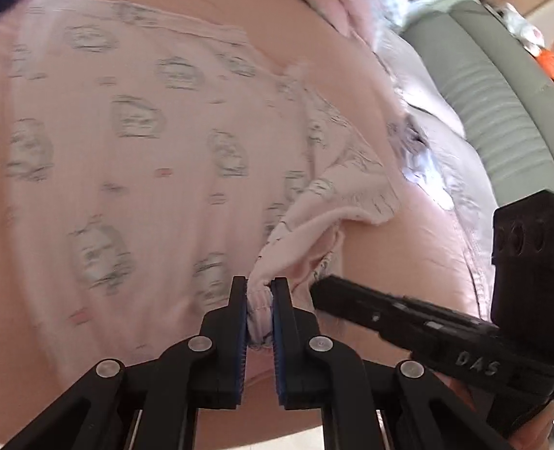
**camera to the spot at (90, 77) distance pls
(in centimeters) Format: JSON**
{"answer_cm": 17.0}

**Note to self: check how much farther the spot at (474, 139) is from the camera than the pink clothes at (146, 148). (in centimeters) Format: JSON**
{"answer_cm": 71.3}

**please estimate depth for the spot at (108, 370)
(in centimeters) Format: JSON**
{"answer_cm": 6.4}

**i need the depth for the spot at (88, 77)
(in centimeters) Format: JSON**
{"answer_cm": 16.8}

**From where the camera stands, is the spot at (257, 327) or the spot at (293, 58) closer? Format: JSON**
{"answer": "spot at (257, 327)"}

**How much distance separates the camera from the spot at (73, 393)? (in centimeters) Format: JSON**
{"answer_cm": 5.2}

